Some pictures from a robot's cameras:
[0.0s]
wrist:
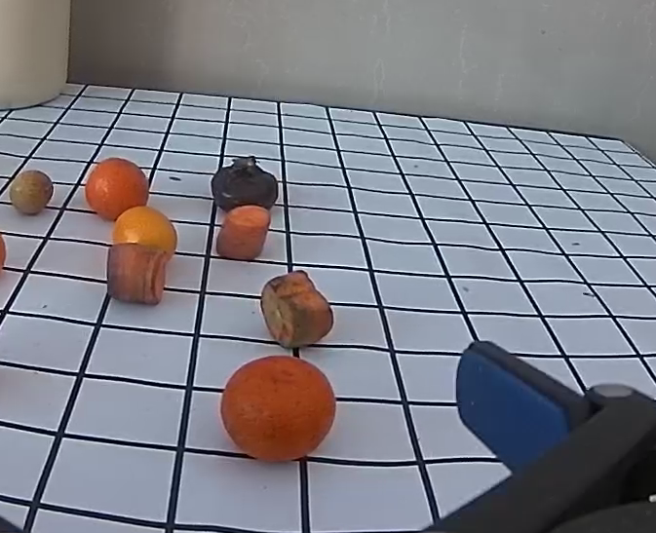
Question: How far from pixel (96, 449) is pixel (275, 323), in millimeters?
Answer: 112 mm

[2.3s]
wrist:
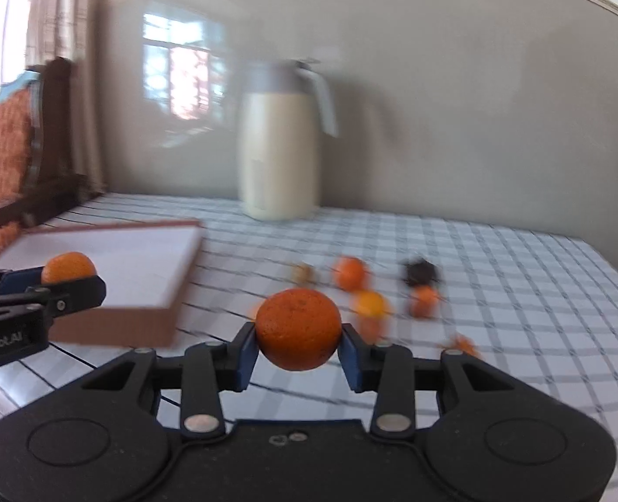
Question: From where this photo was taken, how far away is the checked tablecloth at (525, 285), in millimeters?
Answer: 377 mm

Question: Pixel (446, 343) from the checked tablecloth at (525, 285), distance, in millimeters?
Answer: 196 mm

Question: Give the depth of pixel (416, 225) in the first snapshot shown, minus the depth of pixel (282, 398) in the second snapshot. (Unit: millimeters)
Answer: 271 mm

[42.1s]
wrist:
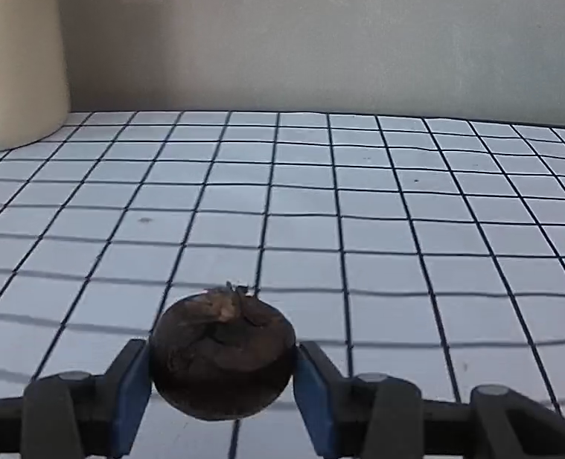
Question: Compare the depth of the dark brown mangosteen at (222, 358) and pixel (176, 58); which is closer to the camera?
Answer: the dark brown mangosteen at (222, 358)

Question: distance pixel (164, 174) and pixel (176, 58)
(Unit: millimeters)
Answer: 193 mm

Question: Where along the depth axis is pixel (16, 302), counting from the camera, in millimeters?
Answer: 282 mm

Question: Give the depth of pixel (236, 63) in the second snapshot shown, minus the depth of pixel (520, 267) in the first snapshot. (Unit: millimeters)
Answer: 125 mm

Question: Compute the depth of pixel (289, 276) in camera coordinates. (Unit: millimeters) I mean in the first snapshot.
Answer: 351 mm

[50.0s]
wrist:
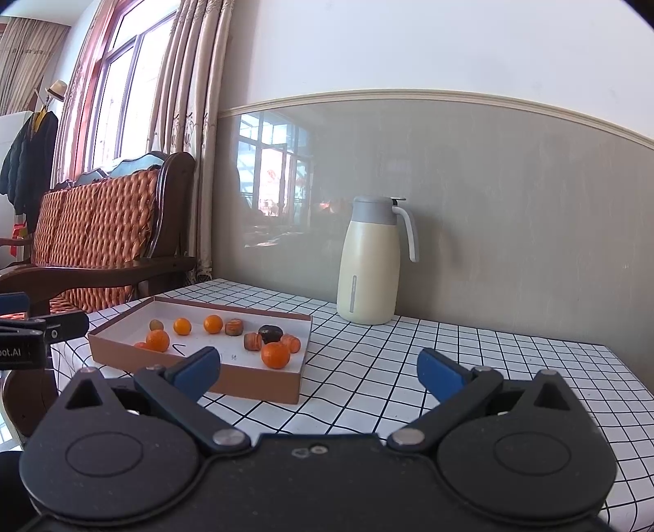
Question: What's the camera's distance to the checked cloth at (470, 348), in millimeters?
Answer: 551 mm

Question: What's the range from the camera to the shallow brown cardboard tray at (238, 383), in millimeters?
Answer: 361 mm

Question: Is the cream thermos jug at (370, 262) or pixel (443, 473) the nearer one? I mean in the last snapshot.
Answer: pixel (443, 473)

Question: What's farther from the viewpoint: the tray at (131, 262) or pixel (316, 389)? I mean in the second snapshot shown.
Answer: the tray at (131, 262)

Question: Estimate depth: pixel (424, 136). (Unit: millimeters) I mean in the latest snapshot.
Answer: 671 mm

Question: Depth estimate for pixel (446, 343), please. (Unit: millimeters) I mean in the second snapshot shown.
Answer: 284 mm

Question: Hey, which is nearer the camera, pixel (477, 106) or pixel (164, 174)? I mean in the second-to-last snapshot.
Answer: pixel (164, 174)

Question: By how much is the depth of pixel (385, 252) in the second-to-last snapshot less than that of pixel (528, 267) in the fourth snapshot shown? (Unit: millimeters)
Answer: 279 mm

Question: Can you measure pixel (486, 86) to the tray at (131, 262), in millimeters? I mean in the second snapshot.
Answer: 668 mm

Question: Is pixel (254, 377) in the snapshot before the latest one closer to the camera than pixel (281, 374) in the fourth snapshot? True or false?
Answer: true

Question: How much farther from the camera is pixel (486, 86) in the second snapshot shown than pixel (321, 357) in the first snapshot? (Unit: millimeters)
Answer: 139 mm

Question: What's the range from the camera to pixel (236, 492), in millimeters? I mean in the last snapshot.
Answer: 41 mm

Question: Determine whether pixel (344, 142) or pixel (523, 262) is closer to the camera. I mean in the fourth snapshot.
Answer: pixel (523, 262)

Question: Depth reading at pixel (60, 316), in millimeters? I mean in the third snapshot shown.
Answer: 274 mm

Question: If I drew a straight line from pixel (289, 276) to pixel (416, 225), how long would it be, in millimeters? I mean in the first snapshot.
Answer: 171 mm

